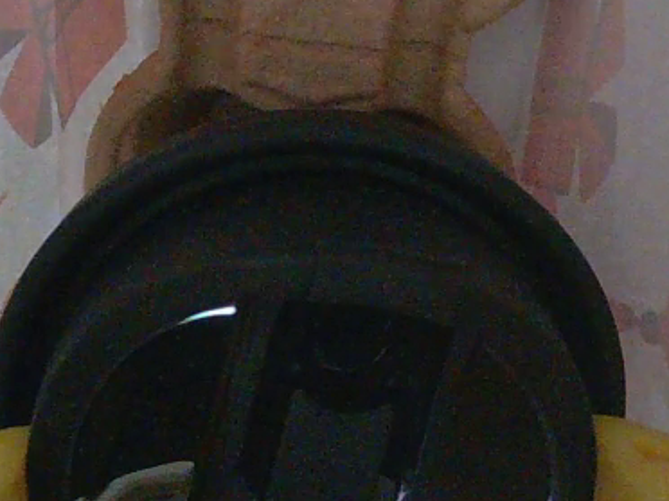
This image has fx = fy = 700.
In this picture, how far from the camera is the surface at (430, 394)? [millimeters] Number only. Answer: 75
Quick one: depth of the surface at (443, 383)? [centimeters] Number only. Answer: 7.5
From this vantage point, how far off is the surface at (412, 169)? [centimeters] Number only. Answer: 8.2
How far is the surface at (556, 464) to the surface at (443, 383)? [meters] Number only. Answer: 0.016
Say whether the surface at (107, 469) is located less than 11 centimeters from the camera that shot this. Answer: Yes
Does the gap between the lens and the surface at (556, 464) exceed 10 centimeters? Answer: No
